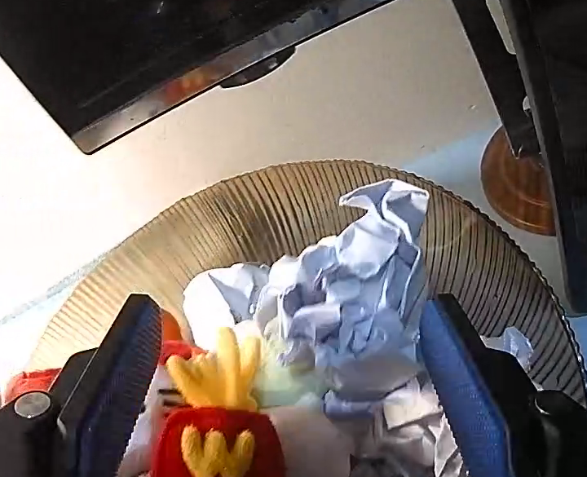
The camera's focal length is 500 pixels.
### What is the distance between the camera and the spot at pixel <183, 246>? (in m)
Roughly 0.269 m

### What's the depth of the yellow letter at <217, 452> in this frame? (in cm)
Roughly 12.7 cm

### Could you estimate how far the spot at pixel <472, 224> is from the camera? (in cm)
Roughly 18.3 cm

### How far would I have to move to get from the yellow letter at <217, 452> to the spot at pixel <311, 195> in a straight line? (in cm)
Roughly 14.1 cm

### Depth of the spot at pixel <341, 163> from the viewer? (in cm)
Roughly 22.6 cm

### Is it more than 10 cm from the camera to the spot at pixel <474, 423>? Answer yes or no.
No

